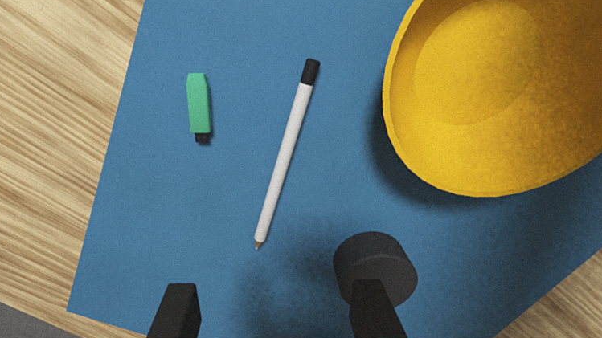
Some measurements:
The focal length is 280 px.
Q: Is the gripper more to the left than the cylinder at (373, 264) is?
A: yes
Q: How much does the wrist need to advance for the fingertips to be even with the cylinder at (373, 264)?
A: It's 0.07 m.
